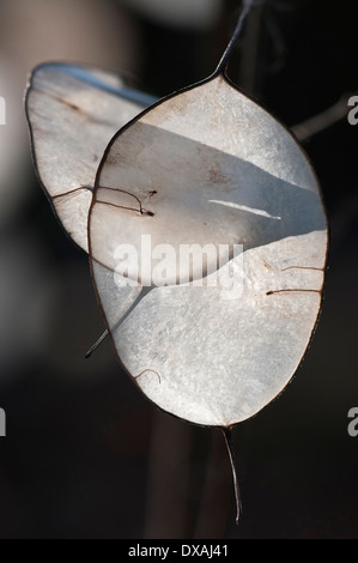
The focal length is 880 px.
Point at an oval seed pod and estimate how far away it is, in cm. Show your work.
Pixel: (207, 252)
Opposite edges: (214, 424), (240, 25)
Span in the image = √((240 − 214)² + (424 − 25)²) = 400 px
True span ≈ 5.0 cm
Distance from the camera = focal length × true span ÷ span in the image = 880 × 5.0 ÷ 400 = 11.0 cm
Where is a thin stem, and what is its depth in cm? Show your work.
Pixel: (234, 470)
Opposite edges: (226, 428), (237, 522)
Span in the image = √((237 − 226)² + (522 − 428)²) = 95 px
True span ≈ 1.2 cm
Distance from the camera = focal length × true span ÷ span in the image = 880 × 1.2 ÷ 95 = 11.1 cm
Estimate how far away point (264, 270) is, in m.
0.110
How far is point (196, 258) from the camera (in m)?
0.113
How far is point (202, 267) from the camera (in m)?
0.112
